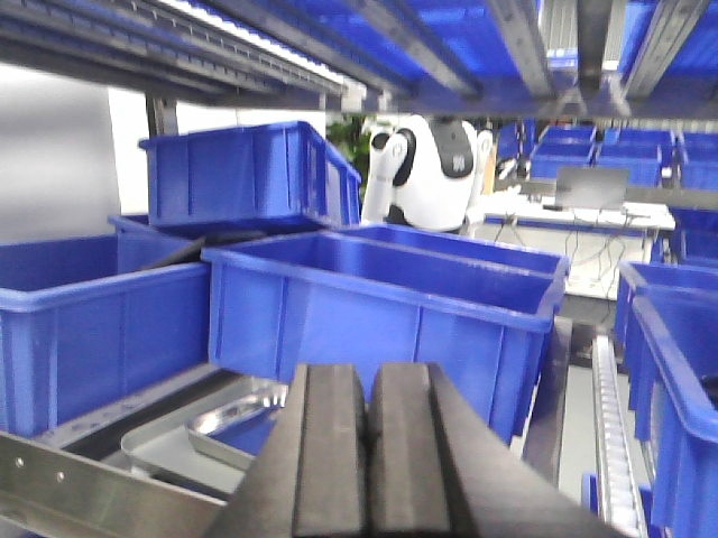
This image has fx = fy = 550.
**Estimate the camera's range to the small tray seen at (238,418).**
approx. 0.767 metres

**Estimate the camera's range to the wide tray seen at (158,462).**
approx. 0.639 metres

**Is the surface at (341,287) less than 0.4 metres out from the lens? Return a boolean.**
false

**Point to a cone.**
I don't see a cone.

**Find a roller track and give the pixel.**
(611,438)

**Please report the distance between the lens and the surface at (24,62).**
approx. 0.928 metres

